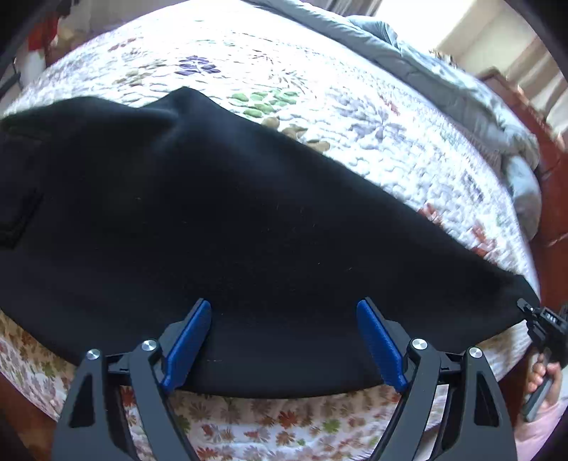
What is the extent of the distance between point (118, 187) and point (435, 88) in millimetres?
992

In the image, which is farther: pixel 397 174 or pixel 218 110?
pixel 397 174

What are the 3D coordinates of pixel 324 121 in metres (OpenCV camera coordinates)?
(0.049, -0.145, 0.233)

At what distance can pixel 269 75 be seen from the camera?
25.3cm

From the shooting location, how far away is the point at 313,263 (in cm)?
14.2

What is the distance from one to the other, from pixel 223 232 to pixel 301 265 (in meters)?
0.054

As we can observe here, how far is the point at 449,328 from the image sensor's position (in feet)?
0.526

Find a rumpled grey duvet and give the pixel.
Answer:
[462, 92]

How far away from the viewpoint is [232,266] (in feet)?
0.414

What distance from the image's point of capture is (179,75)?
0.194m

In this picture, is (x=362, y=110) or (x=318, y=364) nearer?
(x=318, y=364)

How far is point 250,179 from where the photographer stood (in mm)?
141

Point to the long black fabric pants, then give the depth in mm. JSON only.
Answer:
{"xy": [231, 227], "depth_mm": 132}

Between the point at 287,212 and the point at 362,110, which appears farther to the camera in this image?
the point at 362,110

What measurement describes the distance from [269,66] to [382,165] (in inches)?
9.47

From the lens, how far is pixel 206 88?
196 mm

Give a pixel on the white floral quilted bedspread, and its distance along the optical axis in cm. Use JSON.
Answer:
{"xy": [355, 117], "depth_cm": 26.4}

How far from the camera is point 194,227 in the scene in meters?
0.125

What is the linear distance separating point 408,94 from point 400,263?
65.9 cm

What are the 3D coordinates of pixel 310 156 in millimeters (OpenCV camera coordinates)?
(21, -67, 163)
